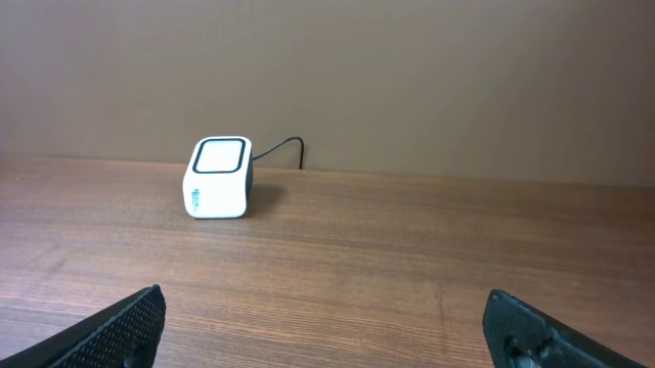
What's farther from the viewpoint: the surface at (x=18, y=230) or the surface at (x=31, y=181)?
The surface at (x=31, y=181) lies farther out.
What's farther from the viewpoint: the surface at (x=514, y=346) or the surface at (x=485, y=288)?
The surface at (x=485, y=288) lies farther out.
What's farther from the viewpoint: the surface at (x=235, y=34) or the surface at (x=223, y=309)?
The surface at (x=235, y=34) lies farther out.
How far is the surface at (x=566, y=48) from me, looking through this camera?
Roughly 19.6 inches from the viewpoint.
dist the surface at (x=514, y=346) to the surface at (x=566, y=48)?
The distance is about 22.8 inches.
